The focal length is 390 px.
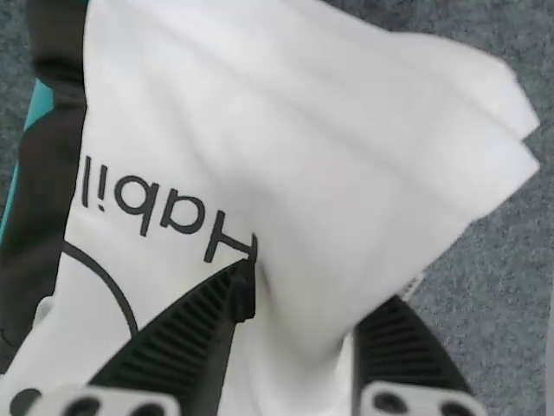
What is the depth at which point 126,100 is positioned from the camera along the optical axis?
5.70 inches

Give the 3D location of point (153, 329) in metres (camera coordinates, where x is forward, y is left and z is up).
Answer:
(0.094, 0.029, -0.030)

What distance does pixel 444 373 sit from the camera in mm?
83

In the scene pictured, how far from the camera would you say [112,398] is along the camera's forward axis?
0.071m

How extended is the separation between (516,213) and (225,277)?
0.278 meters

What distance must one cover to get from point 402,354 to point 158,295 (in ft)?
0.316

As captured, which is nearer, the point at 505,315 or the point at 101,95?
the point at 101,95

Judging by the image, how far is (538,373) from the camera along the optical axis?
0.349 m

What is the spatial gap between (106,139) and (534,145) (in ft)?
0.987

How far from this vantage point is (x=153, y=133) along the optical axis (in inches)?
5.73

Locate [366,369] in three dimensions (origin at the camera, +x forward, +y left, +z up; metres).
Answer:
(0.084, -0.020, -0.035)

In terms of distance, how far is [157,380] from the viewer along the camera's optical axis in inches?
3.21

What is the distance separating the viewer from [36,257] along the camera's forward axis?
0.172 meters

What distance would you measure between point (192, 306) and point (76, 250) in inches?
2.89

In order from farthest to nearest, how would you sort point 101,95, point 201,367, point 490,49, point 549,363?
point 549,363 → point 490,49 → point 101,95 → point 201,367

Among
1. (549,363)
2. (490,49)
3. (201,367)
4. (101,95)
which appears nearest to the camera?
(201,367)

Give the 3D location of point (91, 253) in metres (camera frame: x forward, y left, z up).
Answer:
(0.152, 0.070, -0.019)

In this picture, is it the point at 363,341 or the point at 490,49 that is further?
the point at 490,49

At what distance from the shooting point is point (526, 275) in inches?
12.76

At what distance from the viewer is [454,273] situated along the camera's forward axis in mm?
302

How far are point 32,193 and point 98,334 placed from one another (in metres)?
0.066

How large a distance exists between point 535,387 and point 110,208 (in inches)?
15.55

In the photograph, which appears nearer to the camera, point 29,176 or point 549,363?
point 29,176
